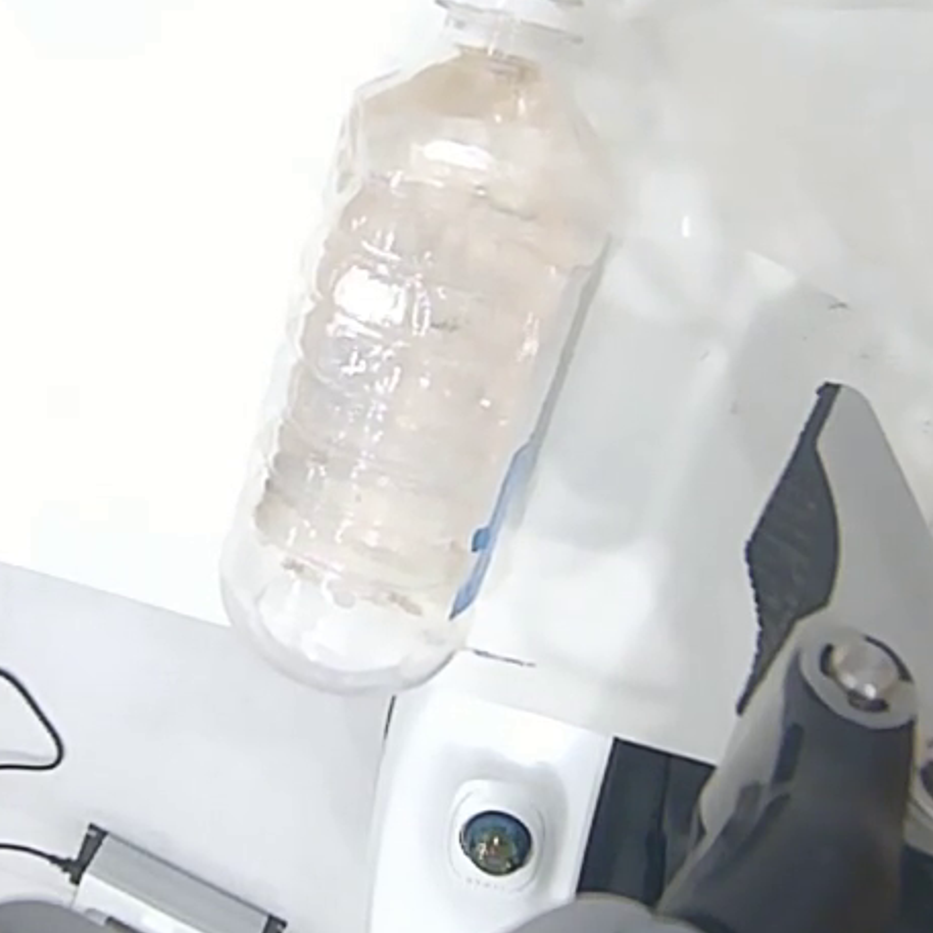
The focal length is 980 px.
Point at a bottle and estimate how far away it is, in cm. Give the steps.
Position in the image: (470, 199)
Edge pixels: (312, 267), (567, 339)
Apparent span = √((567 − 312)² + (339 − 267)²) = 265 px
Real span ≈ 5.8 cm
Distance from the camera = focal length × real span / apparent span = 980 × 5.8 / 265 = 21.4 cm
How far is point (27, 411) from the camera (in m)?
0.309
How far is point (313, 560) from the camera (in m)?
0.229
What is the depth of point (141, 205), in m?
0.274
